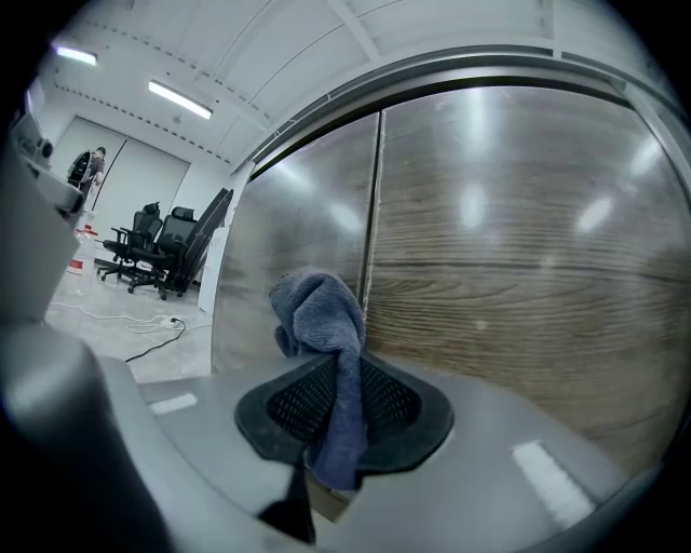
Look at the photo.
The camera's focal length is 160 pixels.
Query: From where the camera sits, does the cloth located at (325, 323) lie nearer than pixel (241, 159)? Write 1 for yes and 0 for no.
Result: 1
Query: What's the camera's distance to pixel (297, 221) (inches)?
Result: 7.3
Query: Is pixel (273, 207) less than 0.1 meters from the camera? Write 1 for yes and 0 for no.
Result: 0
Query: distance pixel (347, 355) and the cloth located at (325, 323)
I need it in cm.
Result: 2.5
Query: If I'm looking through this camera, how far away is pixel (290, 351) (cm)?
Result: 11.1
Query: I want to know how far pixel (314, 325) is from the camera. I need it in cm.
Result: 10.3
